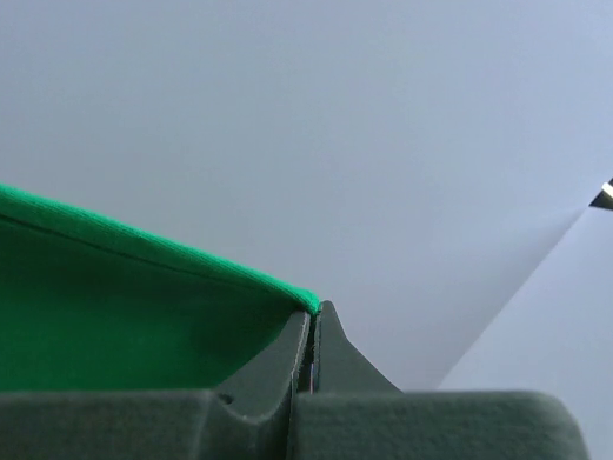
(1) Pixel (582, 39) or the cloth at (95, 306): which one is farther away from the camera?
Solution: pixel (582, 39)
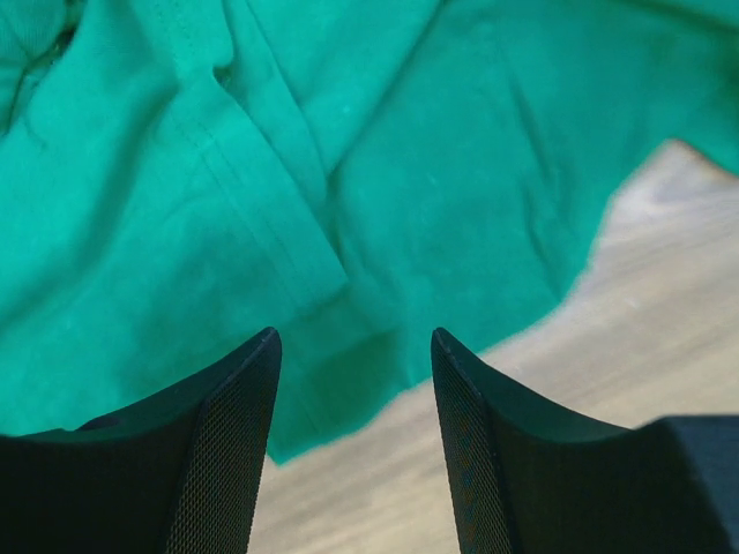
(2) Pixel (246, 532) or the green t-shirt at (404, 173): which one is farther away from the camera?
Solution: green t-shirt at (404, 173)
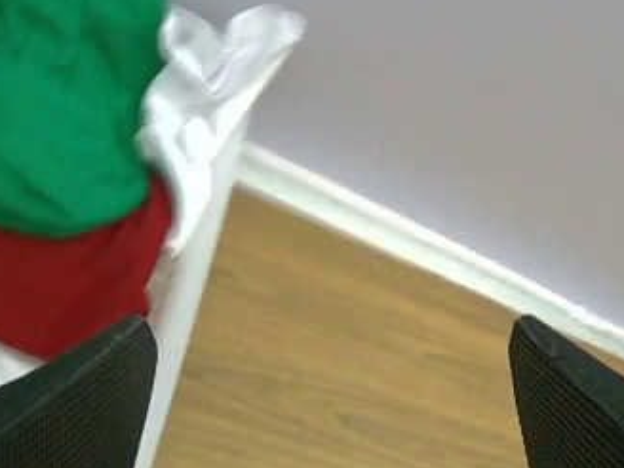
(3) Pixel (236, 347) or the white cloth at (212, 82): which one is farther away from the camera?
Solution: pixel (236, 347)
